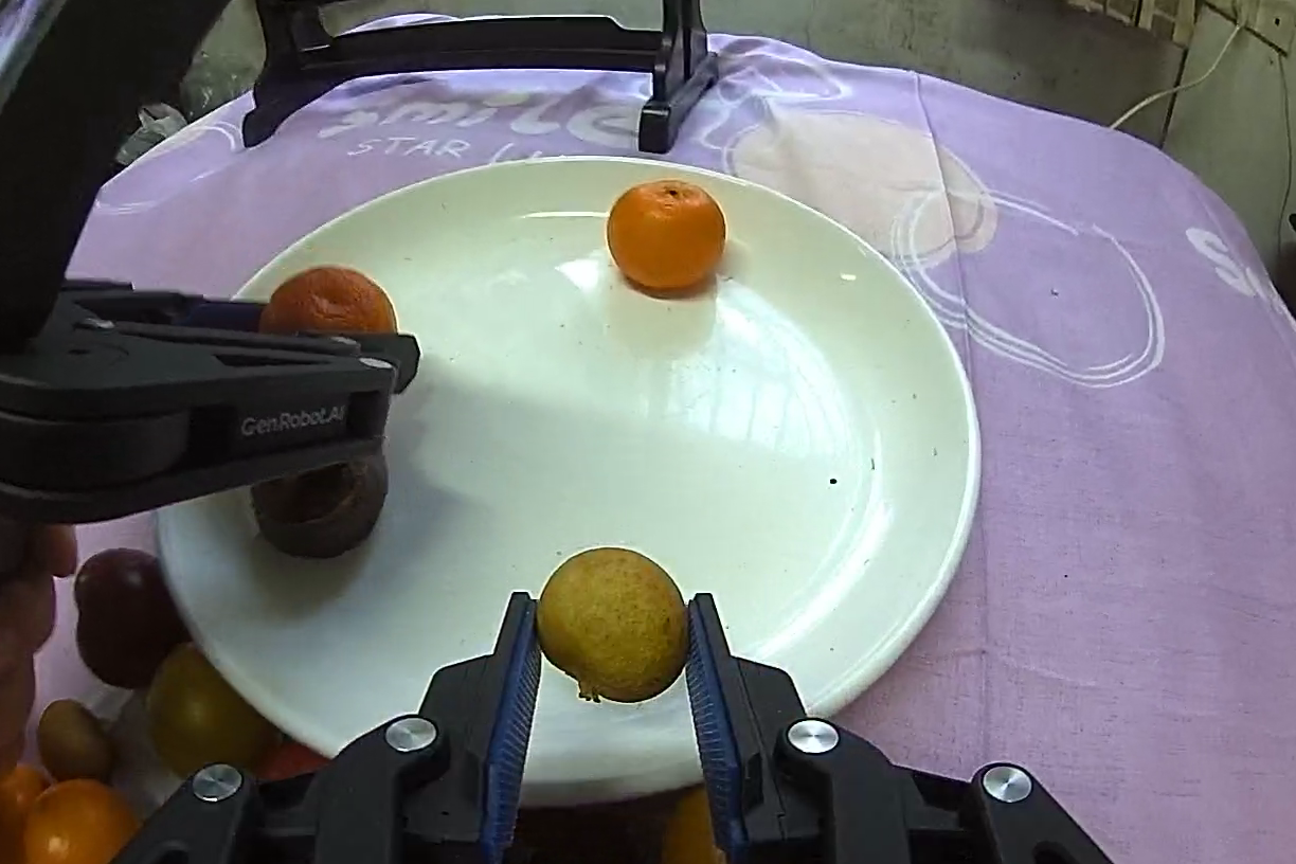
Quick one: is the yellow-green fruit at pixel (612, 617) under 1 centimetre wide?
No
What's the depth to the purple cloth? Reply in plain English.
That's 25.1 centimetres.
Do you know how wide the small orange at pixel (665, 231) is? Reply in plain English.
Maybe 4.5 centimetres.
